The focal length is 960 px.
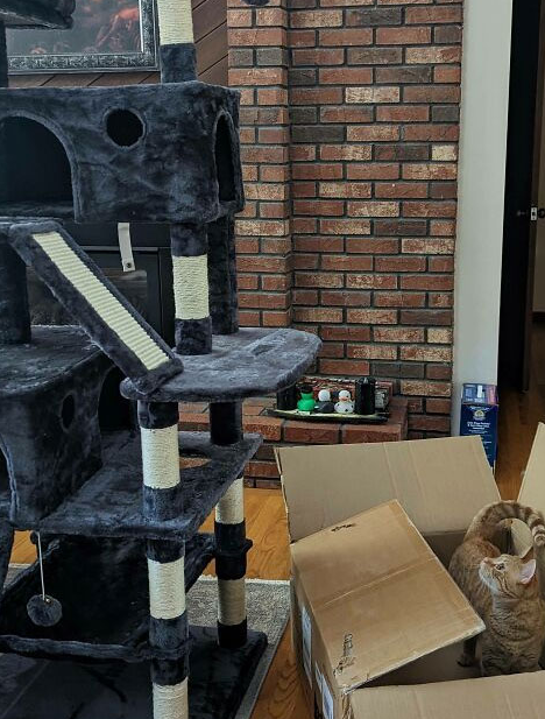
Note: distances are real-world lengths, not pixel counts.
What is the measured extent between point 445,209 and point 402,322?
1.39 feet

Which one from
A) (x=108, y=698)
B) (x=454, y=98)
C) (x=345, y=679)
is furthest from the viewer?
(x=454, y=98)

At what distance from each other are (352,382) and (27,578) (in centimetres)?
158

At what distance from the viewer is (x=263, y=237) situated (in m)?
3.36

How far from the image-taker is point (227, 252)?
83.9 inches

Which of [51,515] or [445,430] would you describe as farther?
[445,430]

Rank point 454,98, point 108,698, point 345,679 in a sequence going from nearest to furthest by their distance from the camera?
1. point 345,679
2. point 108,698
3. point 454,98

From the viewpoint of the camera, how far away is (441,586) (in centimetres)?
186

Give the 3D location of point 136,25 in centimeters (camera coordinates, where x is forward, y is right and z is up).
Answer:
(327, -47, 115)

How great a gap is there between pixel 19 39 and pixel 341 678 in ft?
8.42

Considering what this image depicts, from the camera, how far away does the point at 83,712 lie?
2038mm

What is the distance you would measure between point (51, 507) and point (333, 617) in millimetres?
593

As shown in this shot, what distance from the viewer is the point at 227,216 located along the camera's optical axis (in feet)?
6.83

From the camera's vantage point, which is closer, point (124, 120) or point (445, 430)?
point (124, 120)

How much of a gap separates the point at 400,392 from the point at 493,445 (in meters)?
0.38

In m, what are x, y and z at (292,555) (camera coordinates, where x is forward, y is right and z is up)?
(2.14, 0.04, -0.43)

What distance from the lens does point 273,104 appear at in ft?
10.7

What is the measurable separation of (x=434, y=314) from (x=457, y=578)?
1.48 m

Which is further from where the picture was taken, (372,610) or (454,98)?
(454,98)

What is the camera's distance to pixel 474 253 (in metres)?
3.40

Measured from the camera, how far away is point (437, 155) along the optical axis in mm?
3305

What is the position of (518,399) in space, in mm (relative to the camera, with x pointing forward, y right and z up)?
(4398, 1111, -178)

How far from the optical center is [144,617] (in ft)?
6.56
